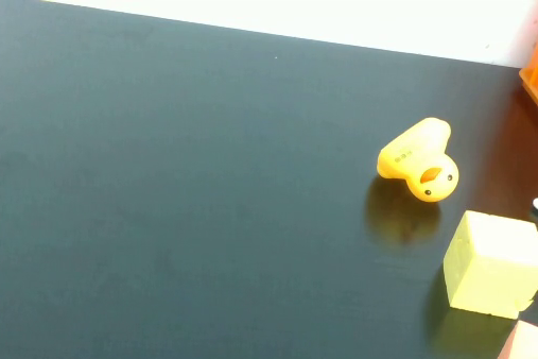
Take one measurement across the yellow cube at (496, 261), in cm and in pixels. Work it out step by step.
True size ≈ 5.1 cm
Opposite edges: (487, 314), (505, 218)
Apparent size = √((505 − 487)² + (314 − 218)²) = 98 px
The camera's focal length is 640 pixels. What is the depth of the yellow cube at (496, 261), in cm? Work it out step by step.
Distance = focal length × true size / apparent size = 640 × 5.1 / 98 = 33.3 cm
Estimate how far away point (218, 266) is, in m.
0.329
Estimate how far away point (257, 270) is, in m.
0.332
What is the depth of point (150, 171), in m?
0.386
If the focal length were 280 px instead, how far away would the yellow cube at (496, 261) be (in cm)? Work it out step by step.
Distance = focal length × true size / apparent size = 280 × 5.1 / 98 = 14.6 cm
